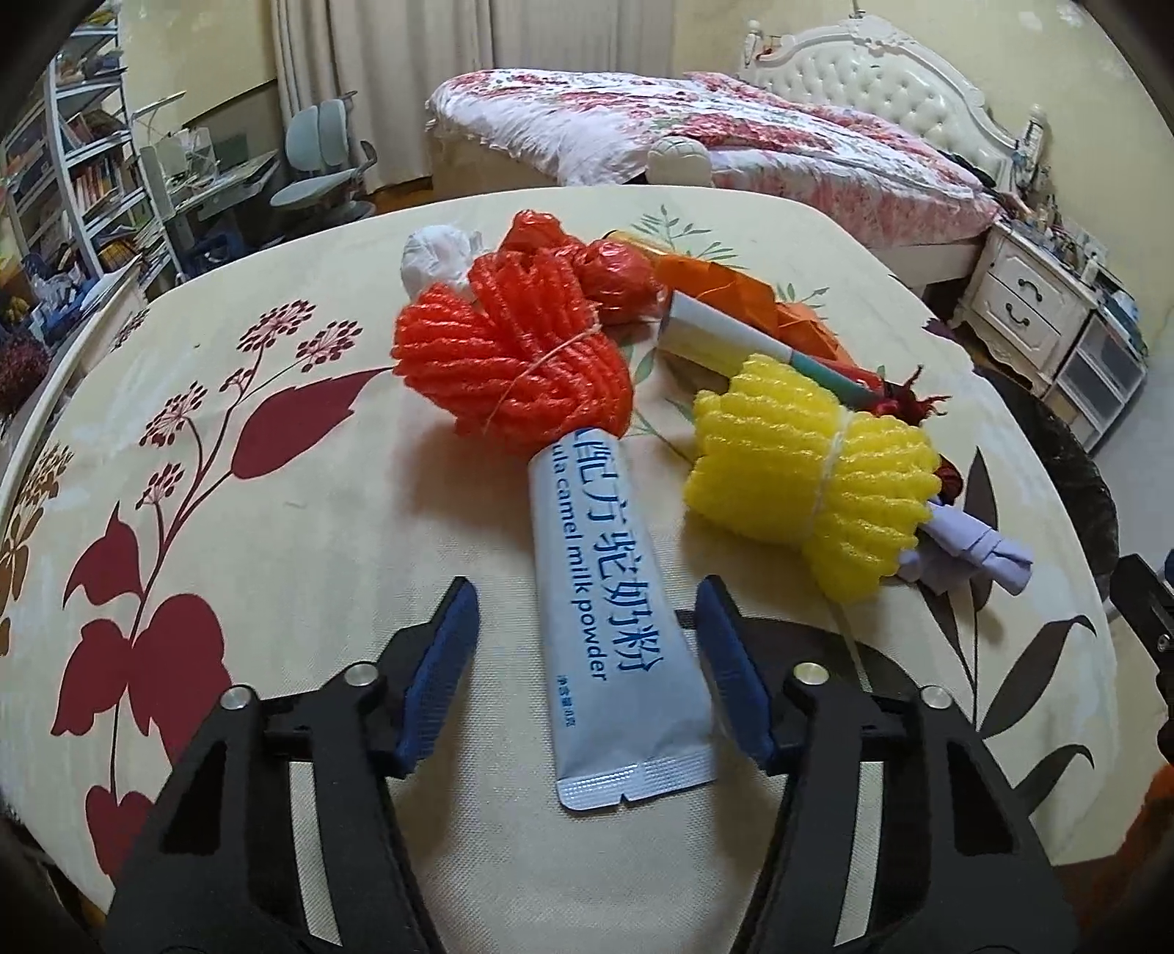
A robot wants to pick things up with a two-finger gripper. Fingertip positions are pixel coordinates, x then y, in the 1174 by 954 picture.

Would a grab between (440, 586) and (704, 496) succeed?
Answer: No

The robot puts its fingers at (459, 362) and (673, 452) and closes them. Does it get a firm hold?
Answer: No

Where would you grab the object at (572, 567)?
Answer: [[446, 473], [640, 347]]

